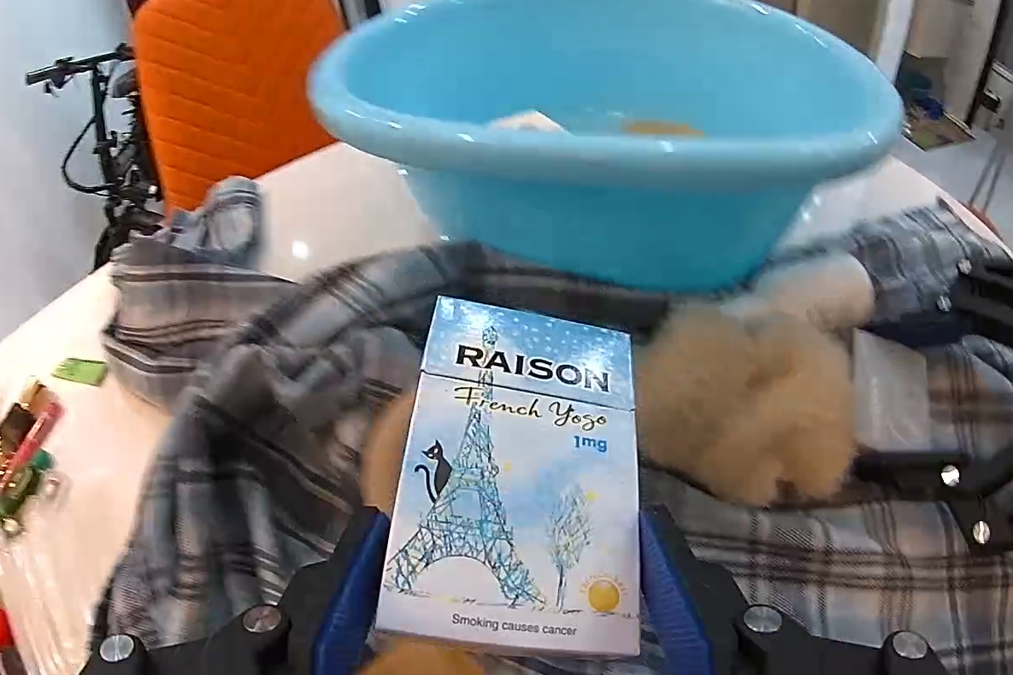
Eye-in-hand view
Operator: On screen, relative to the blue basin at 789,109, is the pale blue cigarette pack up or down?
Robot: Down
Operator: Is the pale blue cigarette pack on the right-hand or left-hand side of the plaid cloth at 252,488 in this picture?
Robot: Right
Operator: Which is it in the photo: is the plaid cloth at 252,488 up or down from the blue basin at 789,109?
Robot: Down
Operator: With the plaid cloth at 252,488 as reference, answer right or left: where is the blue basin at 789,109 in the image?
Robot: Right
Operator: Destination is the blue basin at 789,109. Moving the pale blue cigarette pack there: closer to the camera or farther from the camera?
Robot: Farther
